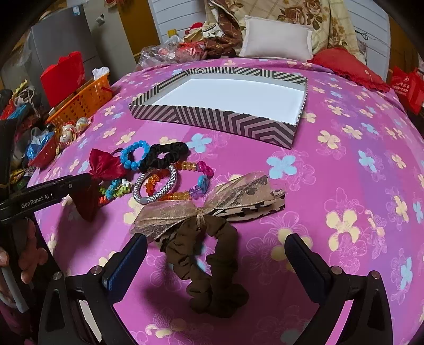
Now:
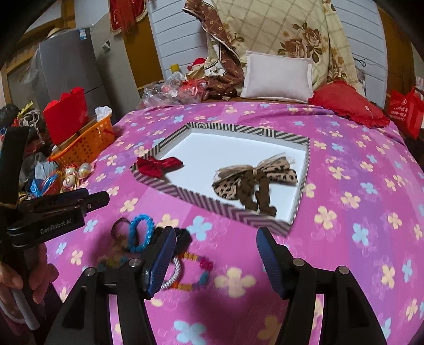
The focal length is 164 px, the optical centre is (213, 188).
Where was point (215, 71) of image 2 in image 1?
[213, 33]
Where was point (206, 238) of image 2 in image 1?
[206, 150]
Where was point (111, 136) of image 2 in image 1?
[109, 94]
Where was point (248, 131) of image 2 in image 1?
[246, 72]
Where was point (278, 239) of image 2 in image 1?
[282, 150]
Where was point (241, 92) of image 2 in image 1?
[240, 52]
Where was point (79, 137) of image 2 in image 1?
[76, 95]
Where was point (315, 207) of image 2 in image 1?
[317, 130]
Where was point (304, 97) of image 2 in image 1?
[303, 58]
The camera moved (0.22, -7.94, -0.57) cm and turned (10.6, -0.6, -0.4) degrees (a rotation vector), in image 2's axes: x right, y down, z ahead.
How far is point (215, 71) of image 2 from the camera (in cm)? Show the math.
Match in image 1: (213, 33)
Lens distortion: too large to triangulate
Estimated depth: about 81.5 cm
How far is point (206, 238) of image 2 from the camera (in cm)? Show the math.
Match in image 1: (206, 150)
Lens distortion: small
Without the rotation = (206, 150) rotated by (-10.6, 0.6, 0.4) degrees = (208, 181)
Shift in y = 181 - 238 = -57 px
Pixels from centre = 181 - 188 = -7 px
Depth = (focal length * move down - pixels from centre * move ahead) / shift = (164 * (-7.94) - (-7) * (-0.57)) / (-57) = (-1302.16 - 3.99) / (-57) = -1306.15 / (-57) = 22.9 cm
